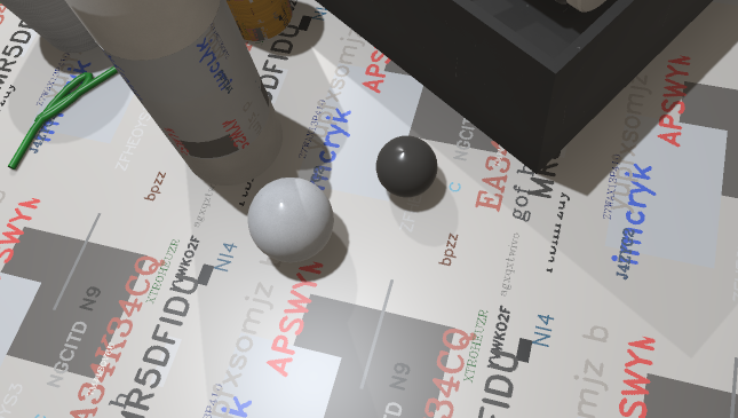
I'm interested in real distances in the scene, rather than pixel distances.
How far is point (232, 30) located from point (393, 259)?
18.1 centimetres

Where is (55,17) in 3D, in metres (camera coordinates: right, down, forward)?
(-0.236, -0.144, 0.549)

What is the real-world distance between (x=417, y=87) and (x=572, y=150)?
127 mm

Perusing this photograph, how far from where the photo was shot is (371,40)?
1.834ft

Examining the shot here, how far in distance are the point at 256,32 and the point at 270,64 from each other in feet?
0.087

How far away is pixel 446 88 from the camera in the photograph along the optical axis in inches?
20.23

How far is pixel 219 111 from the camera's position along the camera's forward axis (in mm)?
447

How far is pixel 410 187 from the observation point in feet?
1.555

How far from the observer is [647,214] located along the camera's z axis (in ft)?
1.559

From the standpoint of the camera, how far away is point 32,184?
54.7cm

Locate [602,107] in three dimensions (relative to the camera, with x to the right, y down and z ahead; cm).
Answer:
(17.1, -7.5, 51.0)

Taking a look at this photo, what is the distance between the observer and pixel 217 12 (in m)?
0.400

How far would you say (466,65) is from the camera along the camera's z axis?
466 mm

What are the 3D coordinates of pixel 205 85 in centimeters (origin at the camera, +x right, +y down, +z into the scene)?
(-9.6, -7.3, 42.2)

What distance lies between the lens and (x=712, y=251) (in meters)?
0.459
